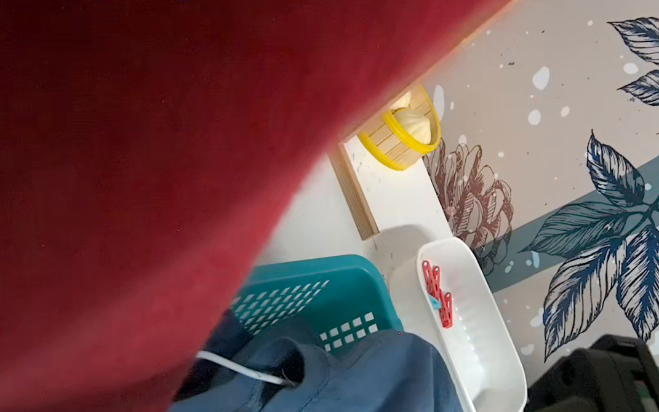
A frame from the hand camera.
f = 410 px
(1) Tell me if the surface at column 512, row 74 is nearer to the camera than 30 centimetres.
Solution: No.
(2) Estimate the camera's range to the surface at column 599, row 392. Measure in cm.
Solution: About 10.7 centimetres.
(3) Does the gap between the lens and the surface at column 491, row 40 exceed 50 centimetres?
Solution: Yes.
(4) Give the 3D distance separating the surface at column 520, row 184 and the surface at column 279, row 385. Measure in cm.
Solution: About 58.5 centimetres.
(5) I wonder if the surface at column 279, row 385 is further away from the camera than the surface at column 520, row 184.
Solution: No.
